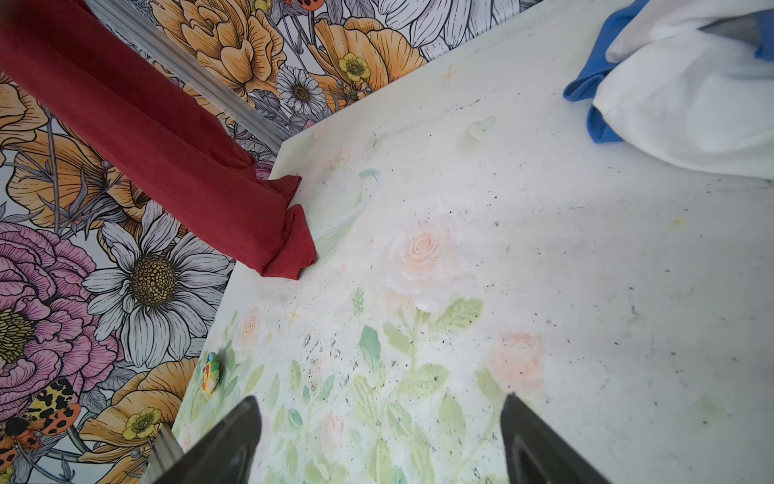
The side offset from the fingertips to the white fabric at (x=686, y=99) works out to 8.8 in to the right.
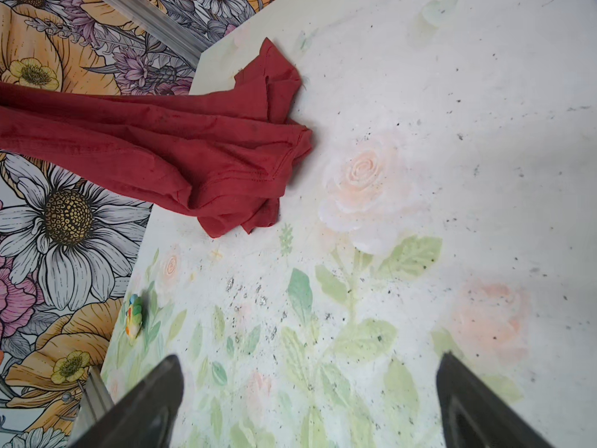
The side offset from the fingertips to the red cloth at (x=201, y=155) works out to 4.8 in to the left.
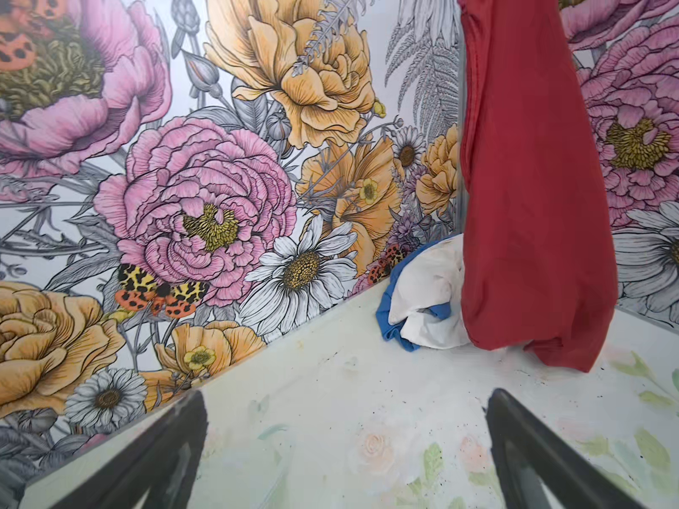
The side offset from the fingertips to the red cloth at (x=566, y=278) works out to 12.3 in to the right.
